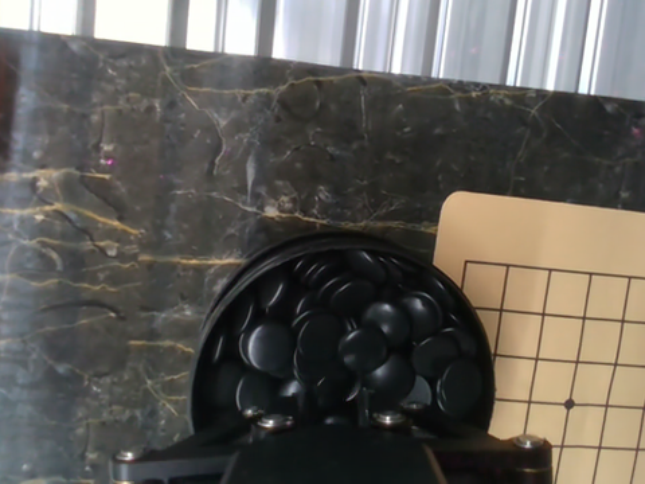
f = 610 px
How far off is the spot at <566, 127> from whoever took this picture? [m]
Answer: 0.303
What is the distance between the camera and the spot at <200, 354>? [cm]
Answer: 24.5
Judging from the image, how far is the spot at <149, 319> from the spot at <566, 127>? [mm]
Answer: 226
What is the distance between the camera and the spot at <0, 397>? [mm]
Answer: 290
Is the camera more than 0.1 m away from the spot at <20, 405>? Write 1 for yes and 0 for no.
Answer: 1
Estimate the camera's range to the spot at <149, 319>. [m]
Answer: 0.292
